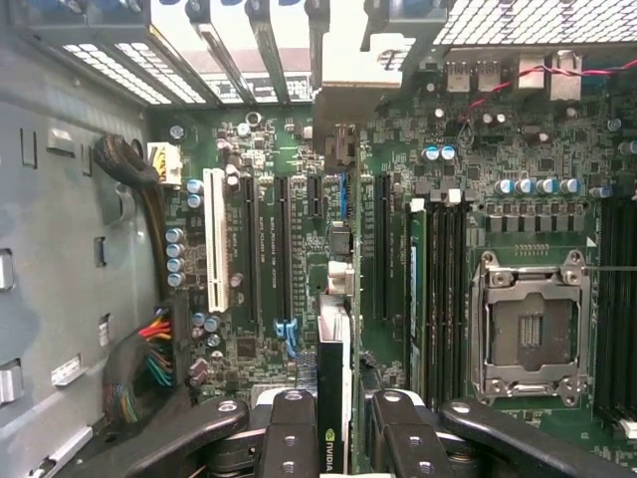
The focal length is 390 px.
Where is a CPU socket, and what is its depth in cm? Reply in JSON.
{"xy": [530, 311], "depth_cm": 24.7}
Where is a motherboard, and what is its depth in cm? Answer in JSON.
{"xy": [485, 206], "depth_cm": 24.4}
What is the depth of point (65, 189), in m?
0.163
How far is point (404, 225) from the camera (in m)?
0.245
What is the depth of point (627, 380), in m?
0.251
